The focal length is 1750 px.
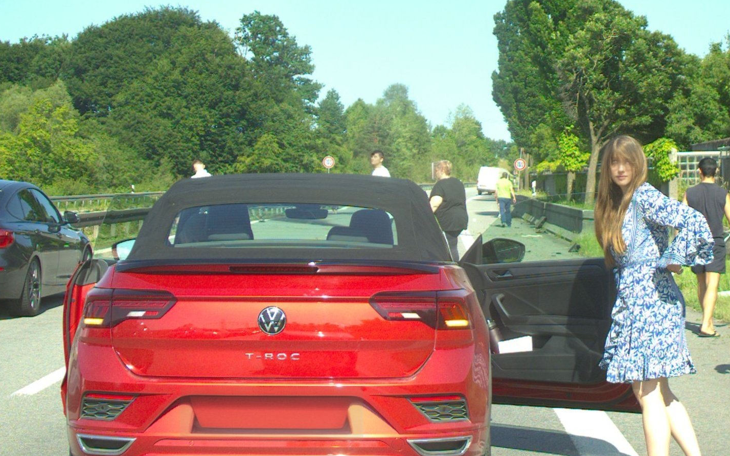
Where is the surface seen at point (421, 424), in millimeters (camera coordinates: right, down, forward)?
(219, 758, 6803)

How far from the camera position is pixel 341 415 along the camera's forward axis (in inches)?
275

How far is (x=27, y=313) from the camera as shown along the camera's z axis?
19.0 metres

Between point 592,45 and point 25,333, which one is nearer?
point 25,333

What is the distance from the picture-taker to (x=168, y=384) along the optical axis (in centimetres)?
689

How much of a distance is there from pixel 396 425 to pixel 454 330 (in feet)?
1.40

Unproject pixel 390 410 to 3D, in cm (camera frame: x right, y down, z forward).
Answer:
(10, 70, 677)

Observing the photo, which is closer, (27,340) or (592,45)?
(27,340)

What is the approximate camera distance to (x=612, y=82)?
54410 mm

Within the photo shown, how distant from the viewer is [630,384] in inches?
316

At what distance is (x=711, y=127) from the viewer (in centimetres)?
5194

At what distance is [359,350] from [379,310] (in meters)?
0.18

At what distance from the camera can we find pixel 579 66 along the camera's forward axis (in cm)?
5440

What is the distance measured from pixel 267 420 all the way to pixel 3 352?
8.52 metres

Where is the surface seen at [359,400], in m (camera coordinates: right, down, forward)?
(-0.02, 0.66, 6.78)

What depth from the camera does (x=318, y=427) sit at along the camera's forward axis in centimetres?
697

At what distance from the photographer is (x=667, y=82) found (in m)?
52.4

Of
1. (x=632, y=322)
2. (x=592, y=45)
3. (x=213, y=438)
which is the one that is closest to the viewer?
(x=213, y=438)

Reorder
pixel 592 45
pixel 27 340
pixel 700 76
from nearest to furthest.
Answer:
pixel 27 340
pixel 700 76
pixel 592 45

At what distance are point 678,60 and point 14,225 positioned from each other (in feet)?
124

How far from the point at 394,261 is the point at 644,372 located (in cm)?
161

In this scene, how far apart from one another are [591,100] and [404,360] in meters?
48.3

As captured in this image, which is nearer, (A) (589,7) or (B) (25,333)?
(B) (25,333)
